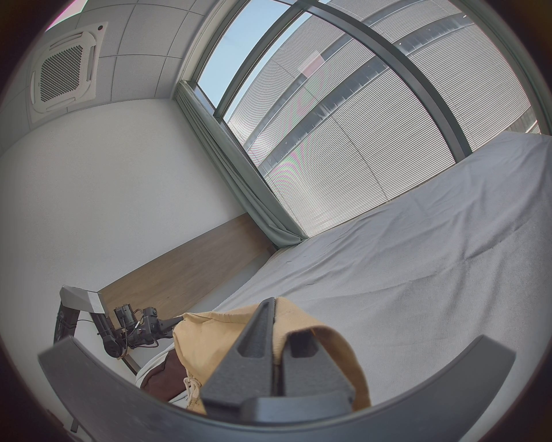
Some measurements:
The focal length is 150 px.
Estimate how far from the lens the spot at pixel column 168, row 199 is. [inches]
41 in from the camera.
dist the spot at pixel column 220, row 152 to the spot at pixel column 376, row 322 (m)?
The distance is about 1.56 m.
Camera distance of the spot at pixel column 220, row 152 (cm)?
About 130 cm from the camera.
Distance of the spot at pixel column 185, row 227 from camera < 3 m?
yes
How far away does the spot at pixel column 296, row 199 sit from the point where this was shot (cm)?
124 cm, roughly.
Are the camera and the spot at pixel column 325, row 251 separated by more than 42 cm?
yes
